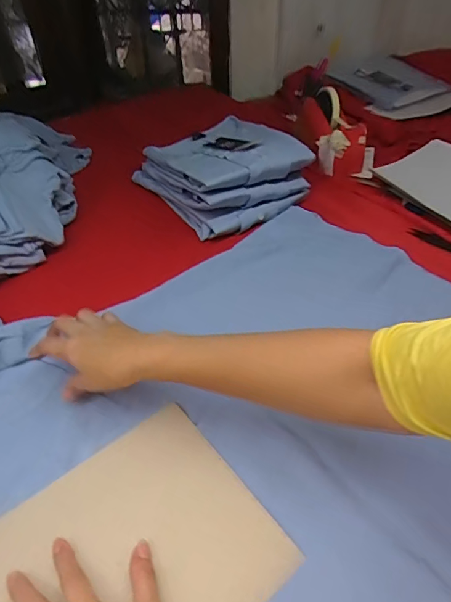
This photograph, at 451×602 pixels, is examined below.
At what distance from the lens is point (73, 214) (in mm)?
718

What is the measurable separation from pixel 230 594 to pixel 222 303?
34.0 cm

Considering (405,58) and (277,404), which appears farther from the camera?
(405,58)

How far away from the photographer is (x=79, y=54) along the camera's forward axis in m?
1.363

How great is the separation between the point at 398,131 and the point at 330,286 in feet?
1.718

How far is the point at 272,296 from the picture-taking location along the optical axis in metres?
0.617

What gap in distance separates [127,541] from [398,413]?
10.25 inches

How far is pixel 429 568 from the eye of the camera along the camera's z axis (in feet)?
1.196

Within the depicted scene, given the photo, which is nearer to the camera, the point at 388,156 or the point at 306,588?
the point at 306,588

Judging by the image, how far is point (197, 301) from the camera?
595 mm

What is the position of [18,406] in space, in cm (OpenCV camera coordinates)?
(-22.8, 11.6, 47.4)

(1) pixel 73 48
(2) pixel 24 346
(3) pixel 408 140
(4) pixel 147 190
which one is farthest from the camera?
(1) pixel 73 48

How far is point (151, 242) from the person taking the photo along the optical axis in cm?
73.4

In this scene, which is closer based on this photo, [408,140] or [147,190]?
[147,190]

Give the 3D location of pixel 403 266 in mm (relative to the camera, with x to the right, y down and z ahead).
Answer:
(270, -53, 649)

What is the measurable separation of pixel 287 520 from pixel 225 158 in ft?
1.752

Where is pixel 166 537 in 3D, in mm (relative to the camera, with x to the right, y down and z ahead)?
(-53, 211, 383)

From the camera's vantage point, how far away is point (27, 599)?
336mm

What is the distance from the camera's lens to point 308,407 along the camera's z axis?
36.4 cm

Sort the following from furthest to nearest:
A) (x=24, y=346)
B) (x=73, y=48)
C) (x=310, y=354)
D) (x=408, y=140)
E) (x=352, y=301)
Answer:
(x=73, y=48) > (x=408, y=140) > (x=352, y=301) > (x=24, y=346) > (x=310, y=354)

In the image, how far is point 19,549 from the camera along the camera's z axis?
1.254 feet

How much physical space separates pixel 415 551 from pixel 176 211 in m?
0.600

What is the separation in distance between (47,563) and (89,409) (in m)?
0.142
